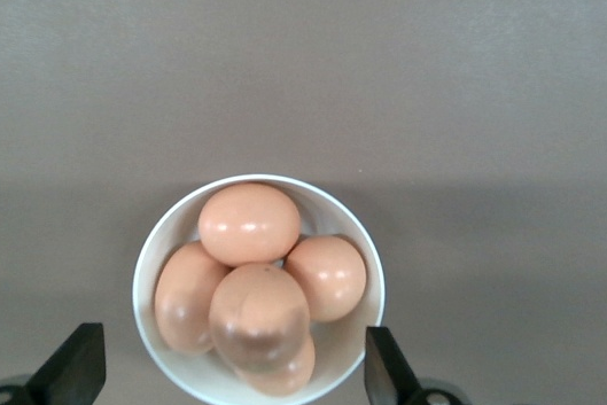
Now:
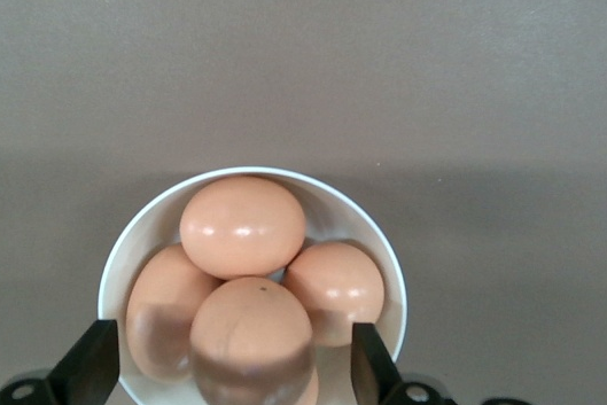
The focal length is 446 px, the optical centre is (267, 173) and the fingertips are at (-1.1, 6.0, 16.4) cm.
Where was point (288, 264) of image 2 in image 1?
[287, 253]
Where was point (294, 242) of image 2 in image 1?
[291, 235]
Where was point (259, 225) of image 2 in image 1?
[263, 221]
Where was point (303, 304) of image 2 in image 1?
[300, 284]
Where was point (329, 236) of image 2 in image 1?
[321, 232]
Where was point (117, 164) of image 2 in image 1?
[142, 177]
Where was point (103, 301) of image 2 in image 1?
[137, 288]
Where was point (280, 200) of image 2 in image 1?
[279, 201]
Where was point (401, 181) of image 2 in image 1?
[381, 186]
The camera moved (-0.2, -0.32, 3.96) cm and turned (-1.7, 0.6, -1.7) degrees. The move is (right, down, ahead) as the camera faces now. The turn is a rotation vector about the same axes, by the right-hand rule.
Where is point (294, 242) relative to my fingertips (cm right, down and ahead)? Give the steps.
Match in image 1: (291, 235)
Lens distortion: small
With the camera's turn undone = (291, 235) rotated by (1.7, -0.6, 1.7) degrees = (285, 222)
Shift in y = 222 − 242 = -20 px
Pixels from centre = 222 − 173 = 49 px
Depth = (focal length × move down − pixels from centre × move ahead) ÷ shift = (446 × (-0.32) − 49 × 3.96) ÷ (-20) = (-142.72 − 194.04) ÷ (-20) = -336.76 ÷ (-20) = 16.8 cm
Right of the camera = (x − centre x) × depth ÷ focal length = (294 − 267) × 16.8 ÷ 446 = 1.0 cm
Down from the camera = (y − centre y) × depth ÷ focal length = (242 − 173) × 16.8 ÷ 446 = 2.6 cm
From the fingertips = (right, down, depth) − fingertips = (1.0, 2.6, 16.8) − (-1.1, 6.0, 16.4) = (2.1, -3.4, 0.4) cm
Would the fingertips close on that exact spot? no
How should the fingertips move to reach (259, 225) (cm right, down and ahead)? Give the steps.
Match in image 1: (263, 221)
Lens distortion: small
With the camera's turn undone = (263, 221) rotated by (1.7, -0.6, 1.7) degrees = (257, 207)
Shift in y = 207 − 225 = -18 px
Pixels from centre = 207 − 173 = 34 px
Depth = (focal length × move down − pixels from centre × move ahead) ÷ shift = (446 × (-0.32) − 34 × 3.96) ÷ (-18) = (-142.72 − 134.64) ÷ (-18) = -277.36 ÷ (-18) = 15.4 cm
Right of the camera = (x − centre x) × depth ÷ focal length = (259 − 267) × 15.4 ÷ 446 = -0.3 cm
Down from the camera = (y − centre y) × depth ÷ focal length = (225 − 173) × 15.4 ÷ 446 = 1.8 cm
From the fingertips = (right, down, depth) − fingertips = (-0.3, 1.8, 15.4) − (-1.1, 6.0, 16.4) = (0.8, -4.2, -1.0) cm
Would the fingertips close on that exact spot? no
